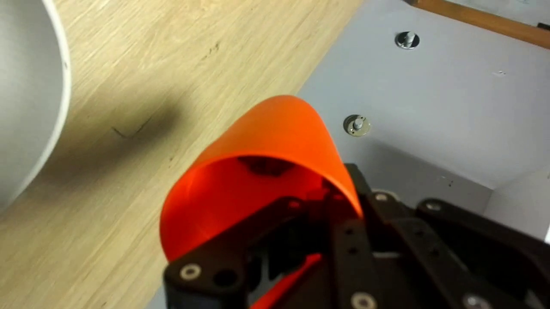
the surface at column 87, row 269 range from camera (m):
0.321
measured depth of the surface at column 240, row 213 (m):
0.186
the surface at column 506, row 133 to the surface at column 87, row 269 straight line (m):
1.041
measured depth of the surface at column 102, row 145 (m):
0.264
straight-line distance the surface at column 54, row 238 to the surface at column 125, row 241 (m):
0.096
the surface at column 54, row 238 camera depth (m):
0.265
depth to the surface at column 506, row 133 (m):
0.899
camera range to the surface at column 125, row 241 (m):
0.356
